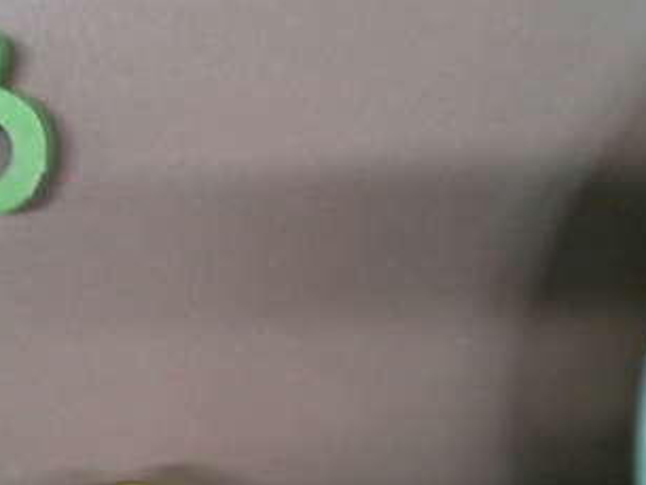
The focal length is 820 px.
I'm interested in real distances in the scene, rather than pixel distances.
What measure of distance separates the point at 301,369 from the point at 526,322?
0.150ft

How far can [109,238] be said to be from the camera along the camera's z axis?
0.527 feet

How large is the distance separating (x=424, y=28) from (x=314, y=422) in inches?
3.19

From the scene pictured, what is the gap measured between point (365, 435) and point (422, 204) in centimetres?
4.9

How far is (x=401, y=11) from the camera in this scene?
0.160m

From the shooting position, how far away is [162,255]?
0.162 m

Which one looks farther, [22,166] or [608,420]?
[608,420]

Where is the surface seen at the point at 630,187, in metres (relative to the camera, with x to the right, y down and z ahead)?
(0.058, -0.010, 0.170)

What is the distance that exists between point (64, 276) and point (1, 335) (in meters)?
0.019

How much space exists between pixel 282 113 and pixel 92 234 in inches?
1.76

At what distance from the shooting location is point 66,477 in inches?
6.60

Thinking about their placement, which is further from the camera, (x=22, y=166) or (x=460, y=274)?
(x=460, y=274)

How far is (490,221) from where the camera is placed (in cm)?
16.8

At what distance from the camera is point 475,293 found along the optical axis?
0.170 m

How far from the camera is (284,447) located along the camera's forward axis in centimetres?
17.2

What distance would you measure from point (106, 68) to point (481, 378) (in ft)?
0.319

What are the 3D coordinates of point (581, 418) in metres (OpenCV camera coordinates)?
(0.052, 0.036, 0.176)

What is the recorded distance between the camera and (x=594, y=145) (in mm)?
168

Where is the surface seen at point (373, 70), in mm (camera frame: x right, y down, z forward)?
(9, -33, 161)

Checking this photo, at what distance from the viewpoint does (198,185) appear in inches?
6.34
